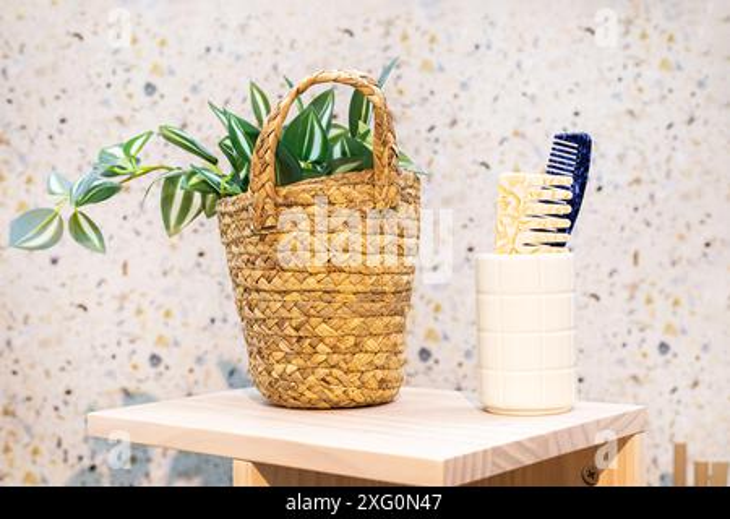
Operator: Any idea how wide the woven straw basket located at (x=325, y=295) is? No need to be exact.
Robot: 0.14 metres
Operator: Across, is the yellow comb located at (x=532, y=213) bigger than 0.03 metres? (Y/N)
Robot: Y
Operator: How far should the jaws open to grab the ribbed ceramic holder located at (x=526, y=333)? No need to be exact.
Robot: 0.07 metres
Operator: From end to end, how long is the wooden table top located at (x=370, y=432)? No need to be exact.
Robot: 0.38 metres
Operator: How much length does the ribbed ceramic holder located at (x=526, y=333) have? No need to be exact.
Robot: 0.11 metres
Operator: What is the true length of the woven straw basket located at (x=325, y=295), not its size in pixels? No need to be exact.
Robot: 0.25 metres
